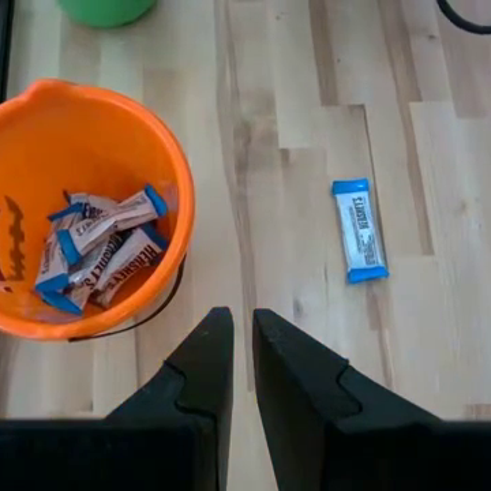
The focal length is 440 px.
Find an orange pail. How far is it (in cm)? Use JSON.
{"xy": [70, 138], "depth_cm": 33.5}
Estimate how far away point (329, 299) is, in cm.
39.2
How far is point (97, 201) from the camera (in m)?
0.389
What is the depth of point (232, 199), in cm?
41.7
